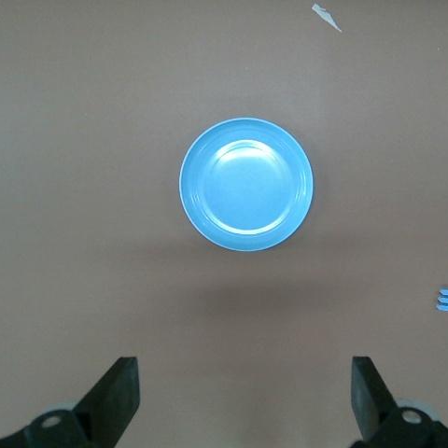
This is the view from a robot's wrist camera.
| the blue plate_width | 197 millimeters |
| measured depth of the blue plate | 553 millimeters |
